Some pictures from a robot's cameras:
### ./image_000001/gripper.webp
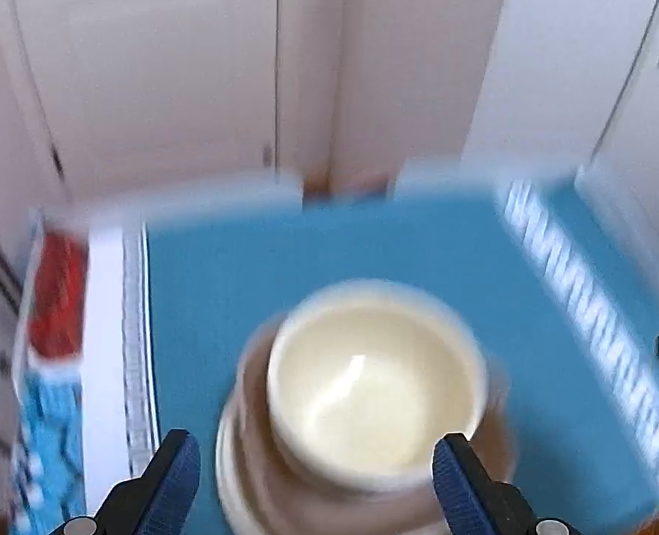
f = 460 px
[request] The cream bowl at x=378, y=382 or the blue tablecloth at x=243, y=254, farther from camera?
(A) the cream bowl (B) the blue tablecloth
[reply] (B) the blue tablecloth
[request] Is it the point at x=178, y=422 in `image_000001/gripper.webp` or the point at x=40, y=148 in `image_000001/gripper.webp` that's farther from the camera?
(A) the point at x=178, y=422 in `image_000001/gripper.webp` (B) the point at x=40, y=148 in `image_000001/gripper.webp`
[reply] (B) the point at x=40, y=148 in `image_000001/gripper.webp`
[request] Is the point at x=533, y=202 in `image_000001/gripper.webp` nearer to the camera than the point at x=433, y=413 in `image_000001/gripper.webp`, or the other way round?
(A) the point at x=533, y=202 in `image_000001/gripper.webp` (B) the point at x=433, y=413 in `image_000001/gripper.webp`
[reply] (B) the point at x=433, y=413 in `image_000001/gripper.webp`
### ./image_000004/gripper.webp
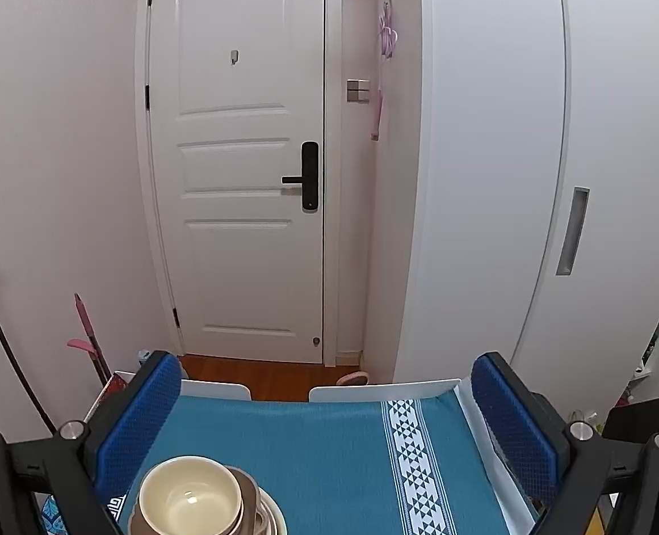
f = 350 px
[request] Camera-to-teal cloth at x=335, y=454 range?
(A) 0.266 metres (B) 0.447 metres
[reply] (B) 0.447 metres
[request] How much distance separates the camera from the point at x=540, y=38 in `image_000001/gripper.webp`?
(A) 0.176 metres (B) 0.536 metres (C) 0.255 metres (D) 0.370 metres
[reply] (B) 0.536 metres
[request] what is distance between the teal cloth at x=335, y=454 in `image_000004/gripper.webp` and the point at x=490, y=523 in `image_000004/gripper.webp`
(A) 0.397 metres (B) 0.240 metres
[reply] (B) 0.240 metres
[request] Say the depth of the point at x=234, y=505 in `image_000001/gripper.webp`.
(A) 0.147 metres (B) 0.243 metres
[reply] (B) 0.243 metres
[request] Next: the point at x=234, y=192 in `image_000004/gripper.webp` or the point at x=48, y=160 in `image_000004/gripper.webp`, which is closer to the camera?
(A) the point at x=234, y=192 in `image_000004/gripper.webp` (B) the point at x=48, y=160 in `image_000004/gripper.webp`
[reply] (B) the point at x=48, y=160 in `image_000004/gripper.webp`
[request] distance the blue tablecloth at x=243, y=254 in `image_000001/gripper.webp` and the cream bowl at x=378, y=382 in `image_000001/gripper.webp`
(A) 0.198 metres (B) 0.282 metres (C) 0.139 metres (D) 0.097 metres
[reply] (A) 0.198 metres
